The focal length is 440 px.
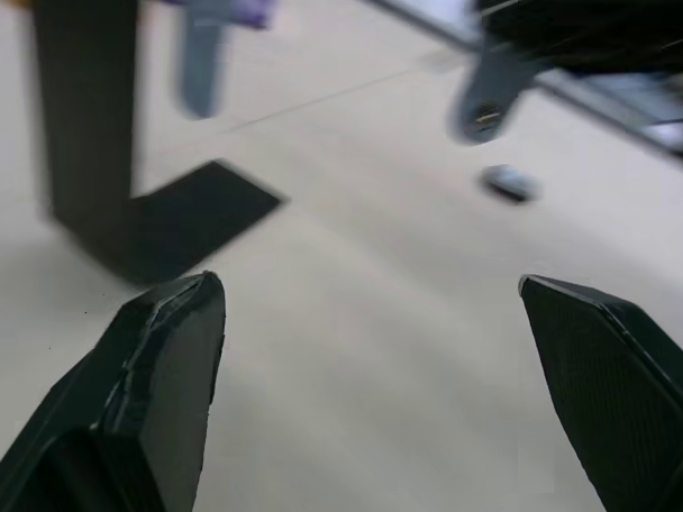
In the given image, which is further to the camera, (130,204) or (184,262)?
(184,262)

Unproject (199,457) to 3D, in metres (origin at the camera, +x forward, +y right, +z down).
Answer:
(0.075, -0.024, 0.035)

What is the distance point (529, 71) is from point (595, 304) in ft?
0.332

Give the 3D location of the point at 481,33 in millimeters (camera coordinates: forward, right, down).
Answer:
(138, 44, -70)

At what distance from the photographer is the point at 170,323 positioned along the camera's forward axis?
0.219 ft

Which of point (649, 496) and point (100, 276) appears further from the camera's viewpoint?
point (100, 276)

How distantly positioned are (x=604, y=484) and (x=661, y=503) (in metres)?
0.012

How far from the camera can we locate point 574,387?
0.079 metres

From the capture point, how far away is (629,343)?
0.066 metres

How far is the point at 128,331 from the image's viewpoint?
0.064 m

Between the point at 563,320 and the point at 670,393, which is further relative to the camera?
the point at 563,320

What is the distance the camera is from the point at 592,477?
75 millimetres

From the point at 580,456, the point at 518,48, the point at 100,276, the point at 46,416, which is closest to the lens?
the point at 46,416

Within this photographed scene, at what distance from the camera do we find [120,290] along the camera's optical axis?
0.194 meters

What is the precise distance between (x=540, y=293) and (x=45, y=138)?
7.28 inches

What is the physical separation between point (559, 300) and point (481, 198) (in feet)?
0.926

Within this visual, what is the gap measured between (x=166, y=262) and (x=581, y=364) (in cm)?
18.5

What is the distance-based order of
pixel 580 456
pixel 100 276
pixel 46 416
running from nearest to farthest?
pixel 46 416 < pixel 580 456 < pixel 100 276

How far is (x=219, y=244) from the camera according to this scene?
23.4cm

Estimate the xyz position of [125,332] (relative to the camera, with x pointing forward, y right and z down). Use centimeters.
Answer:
(6.4, -3.2, 1.1)

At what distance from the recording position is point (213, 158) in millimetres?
285

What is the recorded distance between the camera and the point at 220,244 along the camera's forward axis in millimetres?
234
